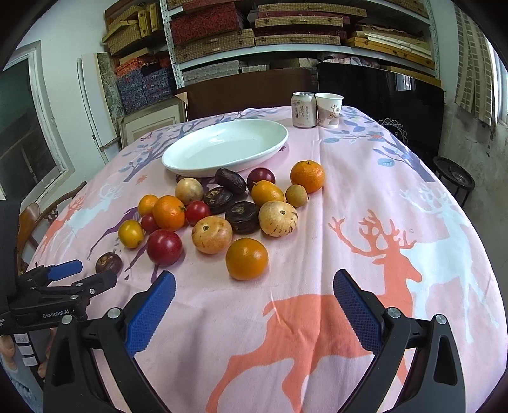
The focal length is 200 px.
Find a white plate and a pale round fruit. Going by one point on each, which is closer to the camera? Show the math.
White plate: at (238, 145), depth ≈ 39.9 cm
Pale round fruit: at (277, 217), depth ≈ 19.4 cm
Comparison: 19.4 < 39.9
Closer: pale round fruit
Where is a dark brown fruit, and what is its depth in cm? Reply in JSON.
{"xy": [242, 214], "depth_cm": 21.7}
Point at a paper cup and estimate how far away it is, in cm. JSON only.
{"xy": [329, 104], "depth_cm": 38.7}
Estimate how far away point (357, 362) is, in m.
0.100
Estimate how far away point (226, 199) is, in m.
0.248
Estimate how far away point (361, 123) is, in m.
0.431
